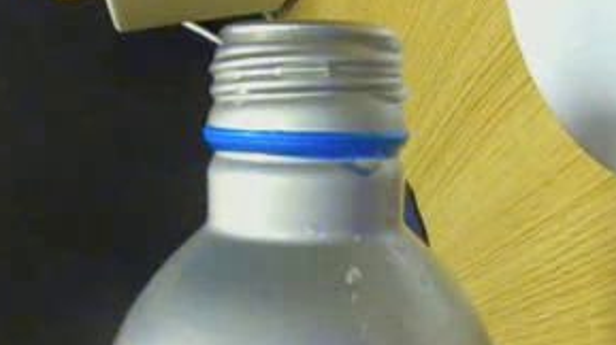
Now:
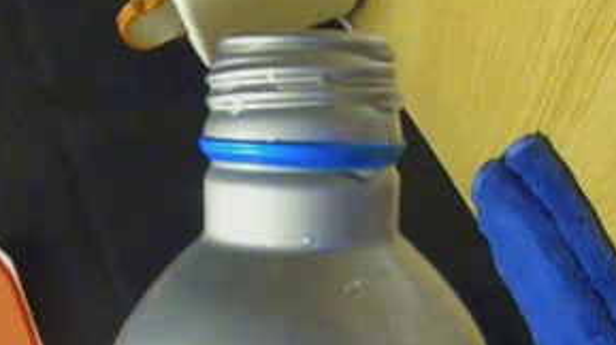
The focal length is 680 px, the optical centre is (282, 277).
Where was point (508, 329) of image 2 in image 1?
out of view
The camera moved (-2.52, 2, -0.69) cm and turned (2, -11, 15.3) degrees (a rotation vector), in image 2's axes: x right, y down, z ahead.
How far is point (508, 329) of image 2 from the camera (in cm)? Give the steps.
Same point in image 1: out of view, so can't triangulate
Estimated depth ≈ 46.6 cm
